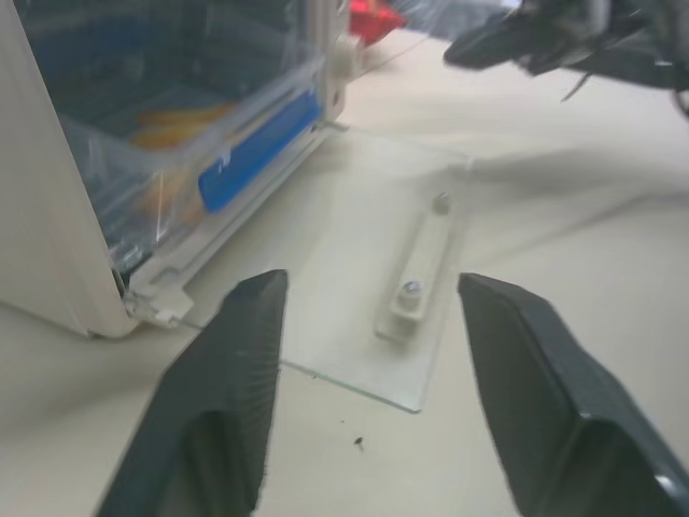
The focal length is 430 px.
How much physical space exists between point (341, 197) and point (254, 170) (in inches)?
3.56

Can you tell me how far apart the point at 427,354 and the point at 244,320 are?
0.531 feet

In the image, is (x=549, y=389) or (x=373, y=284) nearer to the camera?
(x=549, y=389)

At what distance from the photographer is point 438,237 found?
0.947ft

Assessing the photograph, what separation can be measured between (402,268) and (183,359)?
0.20m

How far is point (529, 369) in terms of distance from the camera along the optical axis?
6.7 centimetres

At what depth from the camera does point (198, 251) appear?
8.44 inches

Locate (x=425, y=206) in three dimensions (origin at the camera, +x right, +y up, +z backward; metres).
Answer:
(0.060, 0.040, -0.315)

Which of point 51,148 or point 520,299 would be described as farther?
point 51,148

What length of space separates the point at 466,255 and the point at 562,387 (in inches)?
8.72

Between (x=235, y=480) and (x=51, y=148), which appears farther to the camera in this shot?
(x=51, y=148)

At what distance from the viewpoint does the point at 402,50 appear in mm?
597

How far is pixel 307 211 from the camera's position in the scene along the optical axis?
302mm

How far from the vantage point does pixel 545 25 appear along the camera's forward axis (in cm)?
27.6

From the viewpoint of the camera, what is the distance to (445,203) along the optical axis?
12.56 inches

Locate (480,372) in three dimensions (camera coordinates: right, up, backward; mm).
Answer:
(28, -23, -87)

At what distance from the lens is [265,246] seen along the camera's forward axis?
0.897 ft

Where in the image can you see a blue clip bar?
(257, 144)
